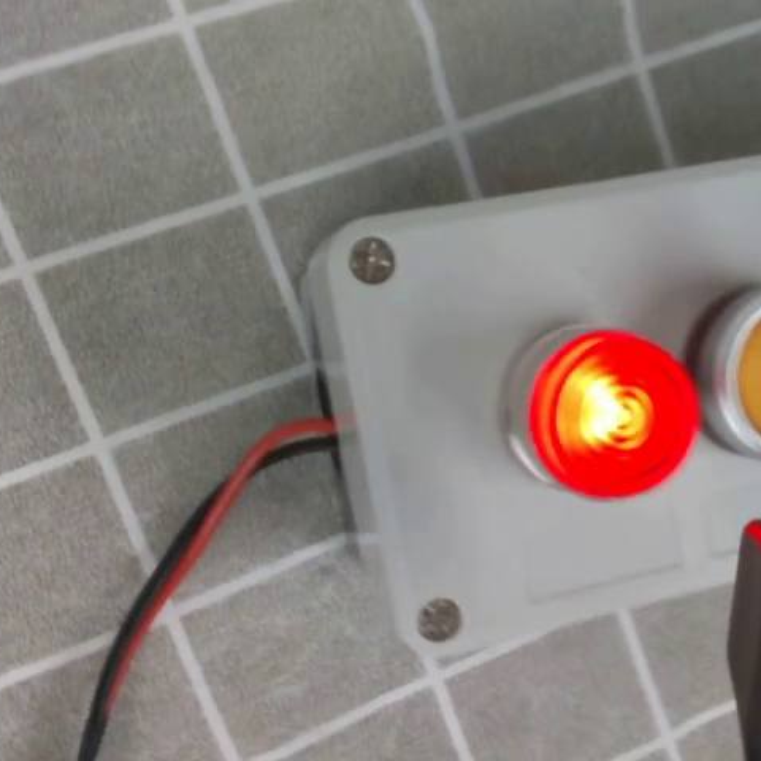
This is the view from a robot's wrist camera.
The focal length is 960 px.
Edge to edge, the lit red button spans 2.5 cm.
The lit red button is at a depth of 13.6 cm.
